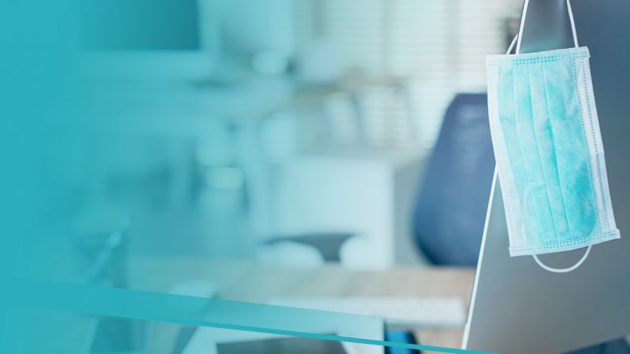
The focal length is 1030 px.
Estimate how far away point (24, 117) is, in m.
1.689
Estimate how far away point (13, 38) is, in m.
1.679
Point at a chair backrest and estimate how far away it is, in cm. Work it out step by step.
Pixel: (457, 185)
Edge pixels: (442, 264), (472, 94)
Size in pixels = √((472 - 442)² + (264 - 94)²) = 173 px
Actual size ≈ 48.0 cm
Depth = focal length × actual size / size in pixels = 1030 × 48.0 / 173 = 285.8 cm
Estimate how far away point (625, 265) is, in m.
1.448
